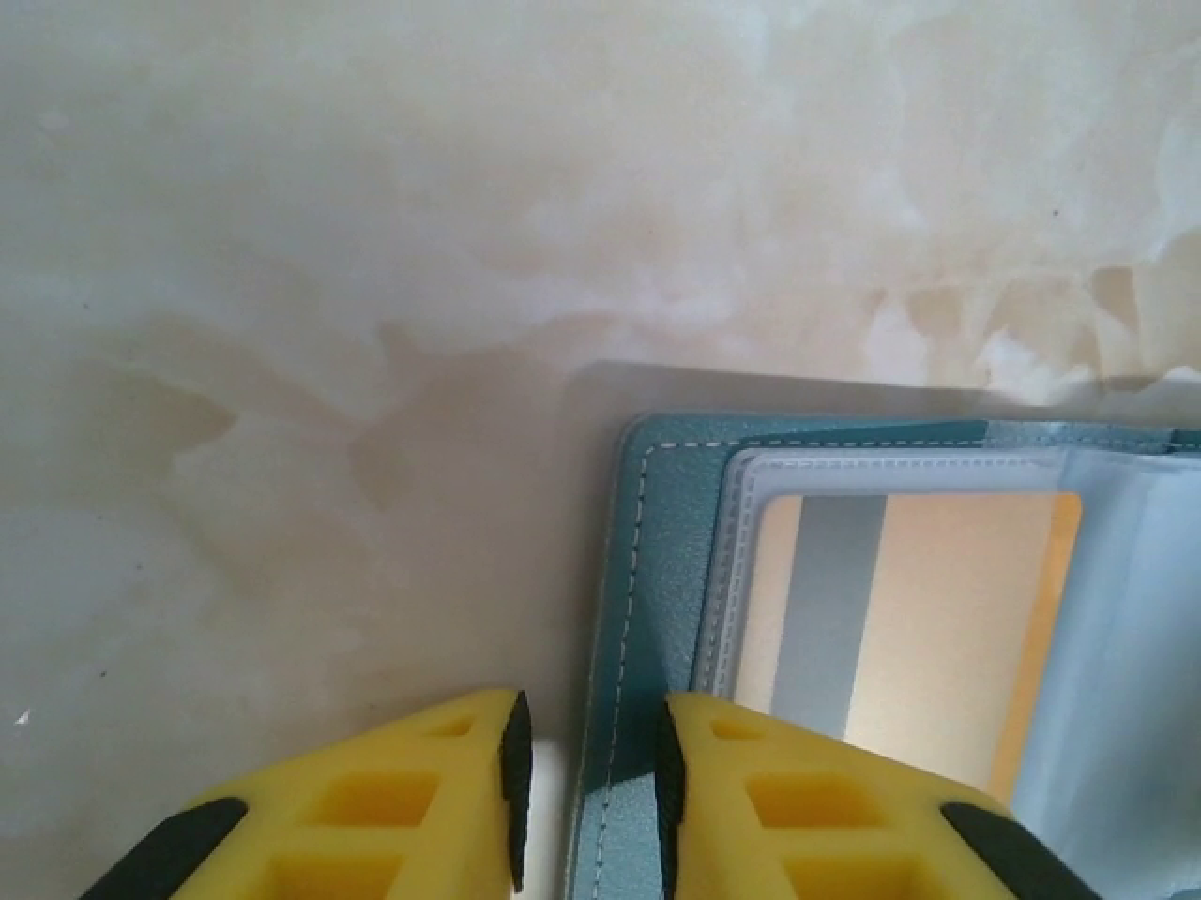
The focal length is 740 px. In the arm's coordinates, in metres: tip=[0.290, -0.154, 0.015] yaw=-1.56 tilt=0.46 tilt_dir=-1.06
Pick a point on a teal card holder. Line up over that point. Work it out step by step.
Teal card holder: pixel (661, 544)
Where the gripper would land: (594, 725)
Offset right in the image: about 0.006 m
Offset up in the image: about 0.025 m
Image right, in the arm's axes = (cos(yaw), sin(yaw)) = (cos(-1.56), sin(-1.56)) = (0.011, -1.000)
Image up, in the arm's axes = (-sin(yaw), cos(yaw)) = (1.000, 0.011)
Move = offset right * image right + offset up * image up = 0.006 * (0.011, -1.000) + 0.025 * (1.000, 0.011) = (0.025, -0.006) m
Target = tip + move = (0.290, -0.154) + (0.025, -0.006) = (0.315, -0.160) m
Length of the move = sqrt(0.025^2 + (-0.006)^2) = 0.026 m
Lined up already (within 0.02 m)? 0.026 >= 0.02, so no
